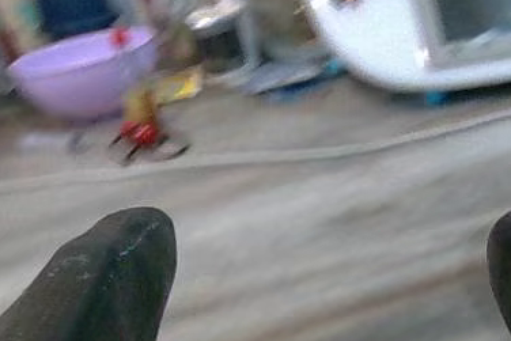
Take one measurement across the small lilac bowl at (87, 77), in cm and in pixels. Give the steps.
True size: about 12.3 cm
Edge pixels: (21, 92), (156, 62)
Size in pixels = sqrt((156 - 21)^2 + (92 - 62)^2) = 138 px
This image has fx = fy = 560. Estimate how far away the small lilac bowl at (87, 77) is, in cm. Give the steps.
Distance from the camera = focal length * true size / size in pixels = 560 * 12.3 / 138 = 49.9 cm
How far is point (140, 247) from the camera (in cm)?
8.6
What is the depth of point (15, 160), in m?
0.463
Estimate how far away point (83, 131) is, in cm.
49.5
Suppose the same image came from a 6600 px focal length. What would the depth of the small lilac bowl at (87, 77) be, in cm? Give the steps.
Distance from the camera = focal length * true size / size in pixels = 6600 * 12.3 / 138 = 588.3 cm
